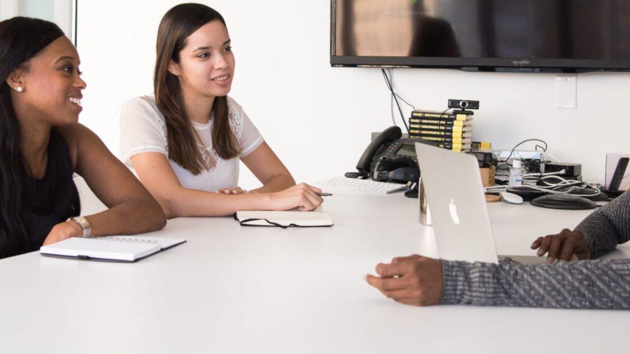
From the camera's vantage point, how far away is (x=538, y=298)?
54.0 inches

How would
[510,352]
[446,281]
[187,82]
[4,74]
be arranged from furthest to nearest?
[187,82], [4,74], [446,281], [510,352]

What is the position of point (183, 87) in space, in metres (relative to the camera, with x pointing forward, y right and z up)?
(2.75, -0.40, 0.28)

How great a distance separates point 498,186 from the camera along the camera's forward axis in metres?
2.97

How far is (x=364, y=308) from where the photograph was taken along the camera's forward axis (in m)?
1.37

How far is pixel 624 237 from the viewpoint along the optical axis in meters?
1.99

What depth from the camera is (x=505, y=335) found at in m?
1.24

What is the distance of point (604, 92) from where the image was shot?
3.64 meters

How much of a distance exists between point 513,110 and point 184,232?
6.83ft

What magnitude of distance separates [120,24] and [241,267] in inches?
116

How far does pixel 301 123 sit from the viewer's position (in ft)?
13.4

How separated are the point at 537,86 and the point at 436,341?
2.71 meters

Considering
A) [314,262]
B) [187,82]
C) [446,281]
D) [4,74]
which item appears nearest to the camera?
[446,281]

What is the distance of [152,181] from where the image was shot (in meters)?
2.43

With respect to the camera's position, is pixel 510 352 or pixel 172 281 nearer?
pixel 510 352

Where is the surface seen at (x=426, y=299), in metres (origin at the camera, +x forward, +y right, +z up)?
(1.36, 0.17, -0.18)

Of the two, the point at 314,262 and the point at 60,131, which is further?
the point at 60,131

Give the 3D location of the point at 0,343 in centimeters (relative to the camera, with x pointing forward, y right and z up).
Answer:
(116, -40, -21)

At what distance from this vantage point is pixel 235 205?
231 cm

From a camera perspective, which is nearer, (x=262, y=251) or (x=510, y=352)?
(x=510, y=352)

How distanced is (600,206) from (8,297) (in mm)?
1407

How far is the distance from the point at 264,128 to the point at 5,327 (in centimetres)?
294

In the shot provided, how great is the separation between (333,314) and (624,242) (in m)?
0.97
